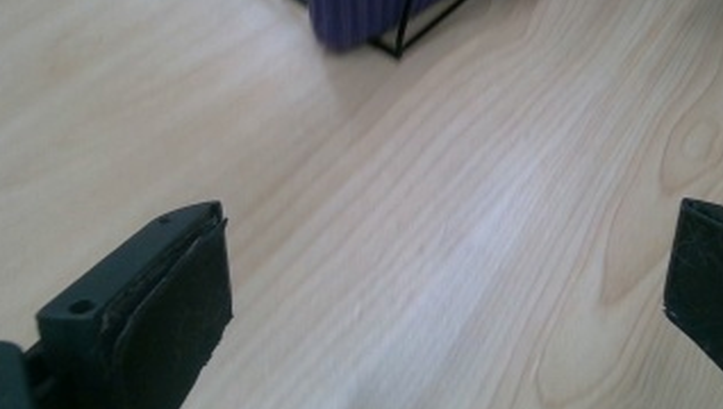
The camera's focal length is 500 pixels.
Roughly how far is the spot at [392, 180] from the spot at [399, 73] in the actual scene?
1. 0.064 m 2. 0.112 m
1

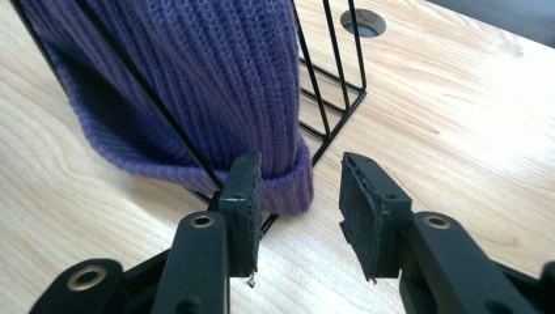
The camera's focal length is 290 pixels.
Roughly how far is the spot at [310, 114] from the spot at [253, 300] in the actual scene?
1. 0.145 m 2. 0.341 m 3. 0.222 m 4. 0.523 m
1

